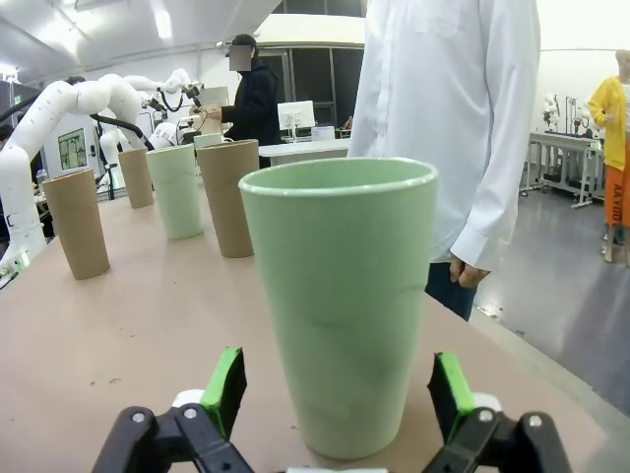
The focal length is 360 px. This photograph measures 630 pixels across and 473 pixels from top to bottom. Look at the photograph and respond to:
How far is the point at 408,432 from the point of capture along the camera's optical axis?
19.8cm

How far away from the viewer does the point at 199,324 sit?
1.109 ft

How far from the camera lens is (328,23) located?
546.5 centimetres

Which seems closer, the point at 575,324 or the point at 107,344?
the point at 107,344

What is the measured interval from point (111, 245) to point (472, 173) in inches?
27.40

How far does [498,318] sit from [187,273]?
1.762 m

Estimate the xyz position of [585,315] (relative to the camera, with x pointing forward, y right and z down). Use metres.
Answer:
(1.594, 1.561, 0.390)

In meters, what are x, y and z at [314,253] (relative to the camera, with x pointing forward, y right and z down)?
(0.126, 0.000, 0.002)

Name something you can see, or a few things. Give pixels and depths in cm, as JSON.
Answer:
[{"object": "matching mint-green tumbler", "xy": [346, 296], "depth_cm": 13.3}]

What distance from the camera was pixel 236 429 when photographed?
21.2cm

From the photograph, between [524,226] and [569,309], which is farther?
[524,226]

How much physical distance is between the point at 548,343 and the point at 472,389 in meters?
1.675

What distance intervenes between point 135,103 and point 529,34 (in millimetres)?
1194

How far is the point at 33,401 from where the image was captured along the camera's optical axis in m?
0.219

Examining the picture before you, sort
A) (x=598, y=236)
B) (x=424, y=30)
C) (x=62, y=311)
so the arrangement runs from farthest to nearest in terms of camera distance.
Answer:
(x=598, y=236) → (x=424, y=30) → (x=62, y=311)

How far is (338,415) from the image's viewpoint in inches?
6.59

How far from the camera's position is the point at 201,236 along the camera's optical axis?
0.609 metres

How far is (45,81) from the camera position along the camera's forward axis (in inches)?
174.73
